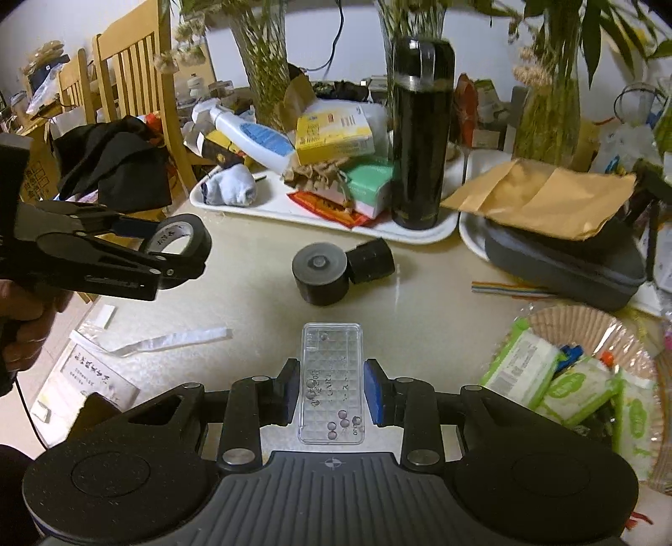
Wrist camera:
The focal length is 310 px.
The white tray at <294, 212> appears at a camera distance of 44.0 centimetres.
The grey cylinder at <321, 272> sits 31.9 centimetres from the camera.
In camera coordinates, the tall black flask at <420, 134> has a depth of 29.5 centimetres.
